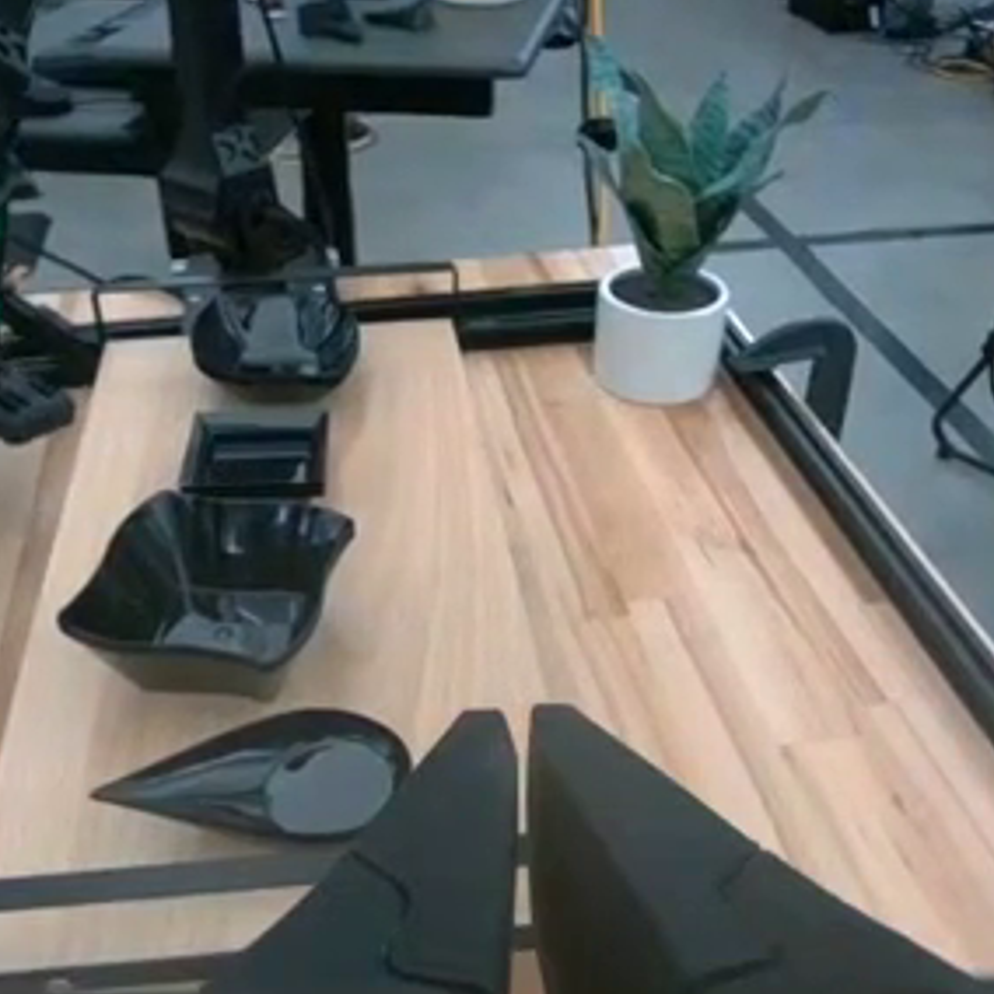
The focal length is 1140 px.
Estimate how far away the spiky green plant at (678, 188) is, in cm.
80.3
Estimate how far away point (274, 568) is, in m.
0.426
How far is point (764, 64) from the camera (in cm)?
445.9
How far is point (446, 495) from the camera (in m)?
0.512
